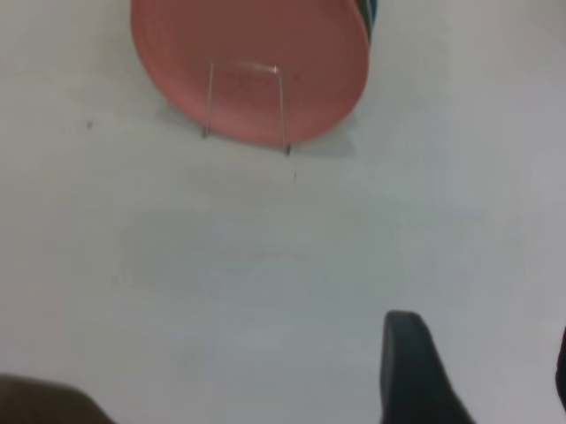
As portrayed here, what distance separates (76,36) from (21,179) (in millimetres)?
191

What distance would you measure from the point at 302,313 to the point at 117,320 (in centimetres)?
15.1

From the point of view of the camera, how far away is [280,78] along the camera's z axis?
1.649 ft

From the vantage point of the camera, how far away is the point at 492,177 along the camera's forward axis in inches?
21.09

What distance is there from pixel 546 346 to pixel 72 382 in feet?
1.245

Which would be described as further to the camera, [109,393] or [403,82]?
[403,82]

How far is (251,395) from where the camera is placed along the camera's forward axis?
41.3cm

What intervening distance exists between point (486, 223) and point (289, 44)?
24.6 cm

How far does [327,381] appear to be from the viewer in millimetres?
423

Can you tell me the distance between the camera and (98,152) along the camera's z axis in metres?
0.518

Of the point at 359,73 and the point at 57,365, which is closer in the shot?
the point at 57,365

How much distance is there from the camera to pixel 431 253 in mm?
487

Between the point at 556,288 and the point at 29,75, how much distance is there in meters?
0.550

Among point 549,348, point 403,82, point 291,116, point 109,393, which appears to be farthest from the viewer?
point 403,82

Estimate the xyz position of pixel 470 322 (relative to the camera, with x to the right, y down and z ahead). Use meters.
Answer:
(0.162, 0.090, 0.456)

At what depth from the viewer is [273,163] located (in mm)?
527

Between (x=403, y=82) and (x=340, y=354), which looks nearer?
(x=340, y=354)

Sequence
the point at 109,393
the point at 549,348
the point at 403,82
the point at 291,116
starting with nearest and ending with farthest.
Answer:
the point at 109,393 → the point at 549,348 → the point at 291,116 → the point at 403,82

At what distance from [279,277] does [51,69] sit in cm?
33.1

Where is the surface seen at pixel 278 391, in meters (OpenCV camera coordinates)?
(0.000, 0.135, 0.416)

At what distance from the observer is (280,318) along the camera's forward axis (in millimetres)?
446

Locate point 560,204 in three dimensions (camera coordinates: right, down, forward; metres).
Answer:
(0.272, -0.012, 0.524)

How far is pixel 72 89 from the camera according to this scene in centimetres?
55.6
